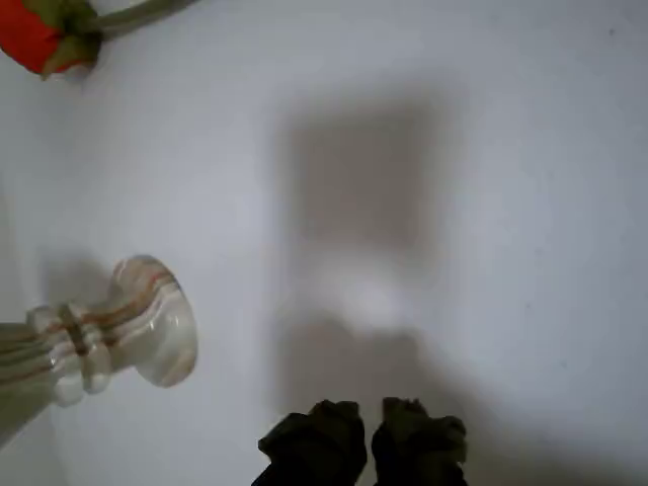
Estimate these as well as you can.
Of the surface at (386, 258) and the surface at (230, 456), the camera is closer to the surface at (386, 258).
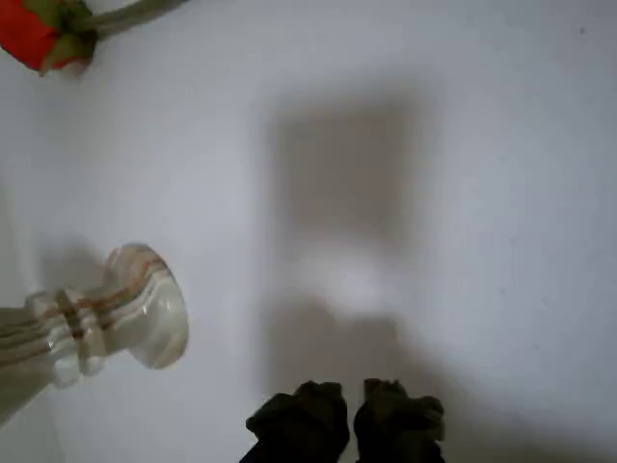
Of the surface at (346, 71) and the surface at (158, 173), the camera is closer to the surface at (346, 71).
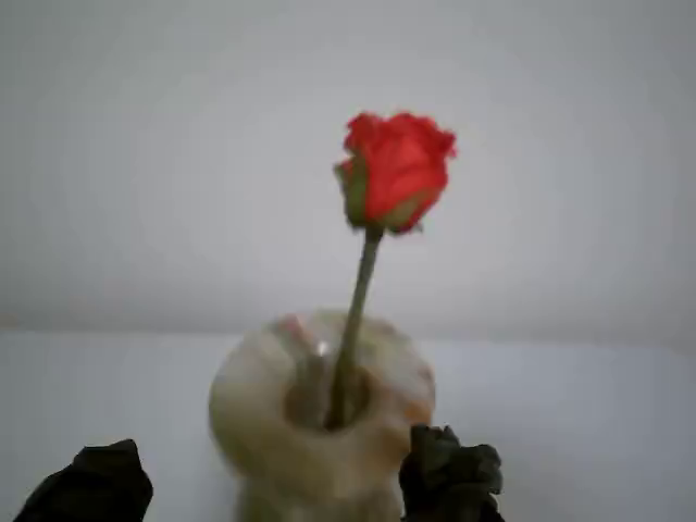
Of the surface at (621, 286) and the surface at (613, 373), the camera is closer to the surface at (613, 373).
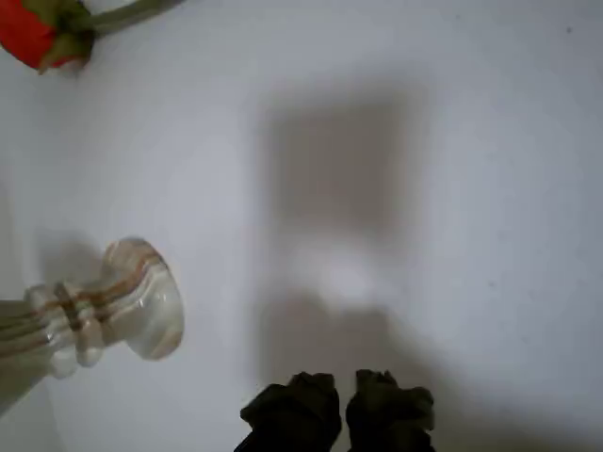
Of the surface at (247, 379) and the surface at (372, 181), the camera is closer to the surface at (372, 181).
